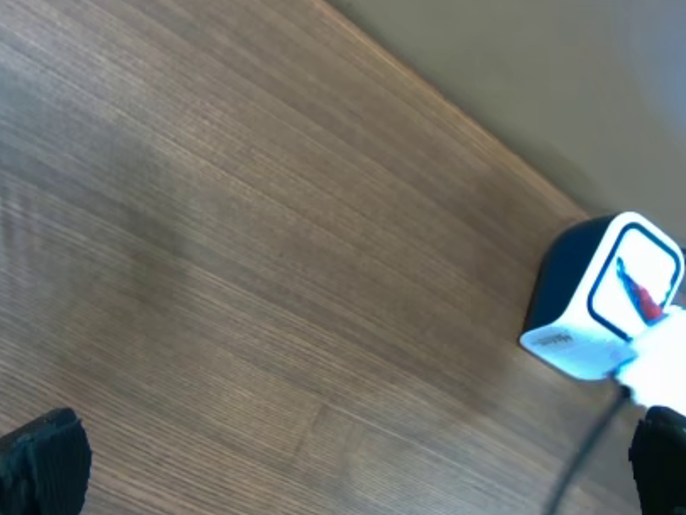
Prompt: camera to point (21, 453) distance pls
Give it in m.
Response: 0.08 m

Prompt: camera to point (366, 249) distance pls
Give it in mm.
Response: 419 mm

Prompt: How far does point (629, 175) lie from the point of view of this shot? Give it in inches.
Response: 19 in

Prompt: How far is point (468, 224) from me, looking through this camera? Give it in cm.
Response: 47 cm

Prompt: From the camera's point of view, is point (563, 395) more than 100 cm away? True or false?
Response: false

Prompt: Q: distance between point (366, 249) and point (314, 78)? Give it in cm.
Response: 14 cm

